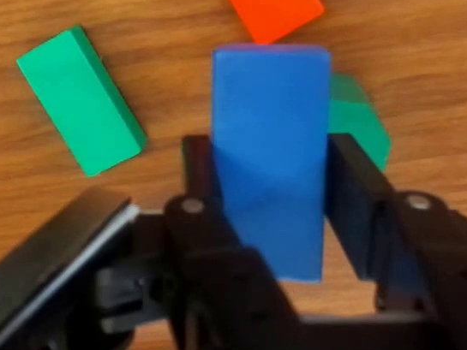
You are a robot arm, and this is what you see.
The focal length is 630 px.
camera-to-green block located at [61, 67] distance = 10 inches.
